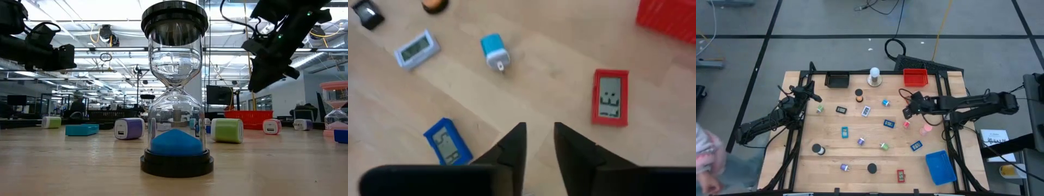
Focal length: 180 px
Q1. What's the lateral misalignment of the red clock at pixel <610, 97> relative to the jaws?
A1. 0.087 m right

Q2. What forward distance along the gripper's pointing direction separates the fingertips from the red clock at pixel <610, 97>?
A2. ~0.087 m

